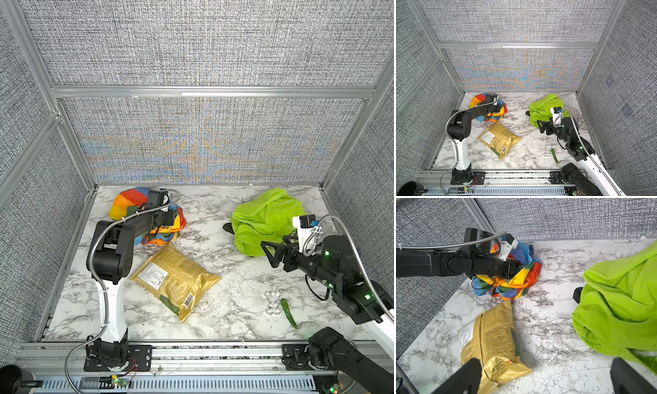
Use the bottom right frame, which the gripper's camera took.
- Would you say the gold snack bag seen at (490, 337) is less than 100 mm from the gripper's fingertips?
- No.
